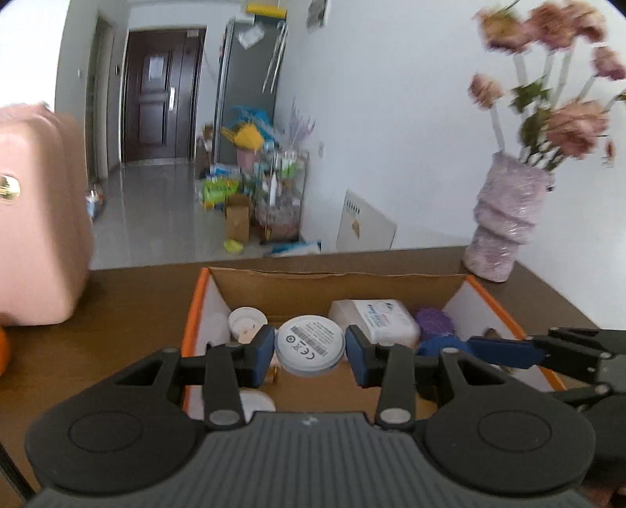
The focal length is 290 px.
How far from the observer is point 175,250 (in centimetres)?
190.4

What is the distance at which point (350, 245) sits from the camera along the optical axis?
4.733ft

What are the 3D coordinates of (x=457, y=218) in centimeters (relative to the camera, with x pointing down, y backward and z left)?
(-13.6, -85.8, -47.1)

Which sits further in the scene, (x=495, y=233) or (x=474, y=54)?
(x=474, y=54)

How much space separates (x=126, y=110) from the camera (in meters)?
3.25

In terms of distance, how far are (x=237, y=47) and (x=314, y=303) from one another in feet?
9.12

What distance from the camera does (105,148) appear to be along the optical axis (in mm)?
2813

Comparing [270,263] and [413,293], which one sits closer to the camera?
[413,293]

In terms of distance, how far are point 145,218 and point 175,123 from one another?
227.1cm

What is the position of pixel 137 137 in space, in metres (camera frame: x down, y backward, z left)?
(-1.848, -3.537, 2.619)

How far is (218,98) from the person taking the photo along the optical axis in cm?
238.0

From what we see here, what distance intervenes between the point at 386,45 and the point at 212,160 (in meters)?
2.24

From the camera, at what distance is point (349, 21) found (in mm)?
1231

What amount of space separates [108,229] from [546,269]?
2.73 m

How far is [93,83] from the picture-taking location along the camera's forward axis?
7.175 feet

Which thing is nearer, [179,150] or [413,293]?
[413,293]

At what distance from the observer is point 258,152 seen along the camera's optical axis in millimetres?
2119

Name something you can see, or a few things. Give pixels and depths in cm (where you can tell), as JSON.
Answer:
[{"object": "pink suitcase", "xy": [35, 218]}, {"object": "white round disc", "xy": [309, 344], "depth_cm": 14.0}, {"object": "pink vase", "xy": [508, 226], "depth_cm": 44.0}, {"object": "open red cardboard box", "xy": [333, 279], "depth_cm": 31.8}, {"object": "brown table", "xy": [129, 312], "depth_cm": 29.8}]
